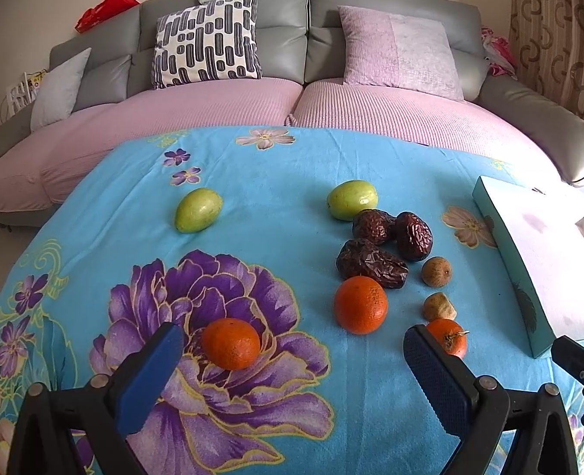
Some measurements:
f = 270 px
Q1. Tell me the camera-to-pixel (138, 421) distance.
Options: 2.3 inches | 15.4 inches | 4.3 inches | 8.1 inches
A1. 2.3 inches

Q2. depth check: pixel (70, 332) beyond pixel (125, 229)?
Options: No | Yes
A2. No

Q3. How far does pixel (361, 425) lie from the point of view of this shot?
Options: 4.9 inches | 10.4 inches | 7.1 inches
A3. 4.9 inches

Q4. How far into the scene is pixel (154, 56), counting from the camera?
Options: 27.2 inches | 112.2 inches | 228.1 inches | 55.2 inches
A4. 27.2 inches

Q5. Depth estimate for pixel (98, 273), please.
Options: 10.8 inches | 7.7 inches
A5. 7.7 inches

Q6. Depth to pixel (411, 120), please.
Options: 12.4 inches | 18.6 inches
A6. 18.6 inches

